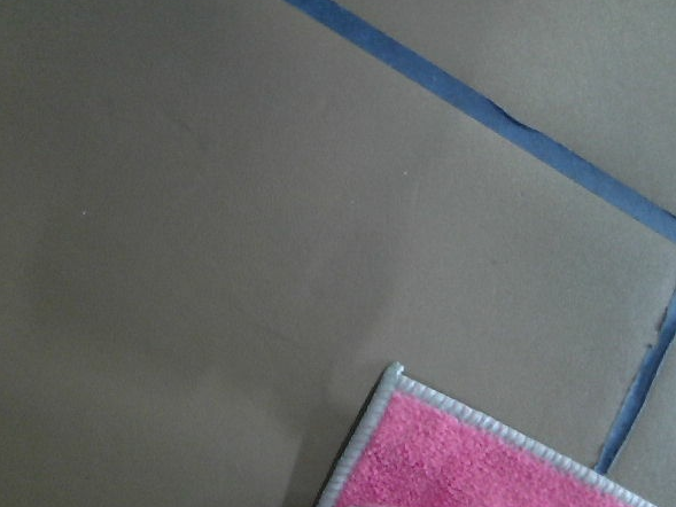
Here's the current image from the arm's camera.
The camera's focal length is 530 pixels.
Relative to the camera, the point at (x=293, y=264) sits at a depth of 0.200 m.
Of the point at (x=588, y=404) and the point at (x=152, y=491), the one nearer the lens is the point at (x=152, y=491).
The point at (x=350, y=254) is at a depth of 0.204 m.
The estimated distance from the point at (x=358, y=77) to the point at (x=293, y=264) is 0.076 m.
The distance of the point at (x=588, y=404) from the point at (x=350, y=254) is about 0.117 m.
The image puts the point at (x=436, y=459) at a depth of 0.205 m.
